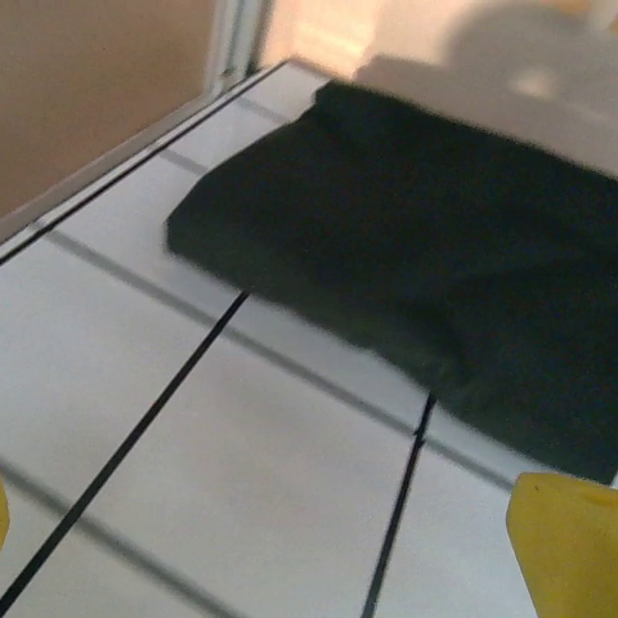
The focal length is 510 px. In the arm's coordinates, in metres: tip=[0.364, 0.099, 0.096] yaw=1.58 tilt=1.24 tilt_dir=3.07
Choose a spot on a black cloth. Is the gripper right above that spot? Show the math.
Black cloth: pixel (460, 251)
Spot straight below the gripper: (189, 615)
Offset right in the picture ≈ 0.106 m
Offset up in the picture ≈ 0.143 m
Picture right, in the arm's axes = (cos(yaw), sin(yaw)) = (cos(1.58), sin(1.58)) = (-0.009, 1.000)
Picture up, in the arm's axes = (-sin(yaw), cos(yaw)) = (-1.000, -0.009)
Move = offset right × picture right + offset up × picture up = 0.106 × (-0.009, 1.000) + 0.143 × (-1.000, -0.009) = (-0.144, 0.105) m
Target = tip + move = (0.364, 0.099) + (-0.144, 0.105) = (0.220, 0.204) m
Distance to move = √((-0.144)² + 0.105²) = 0.178 m
Lined up (within 0.02 m)? 0.178 ≥ 0.02, so no
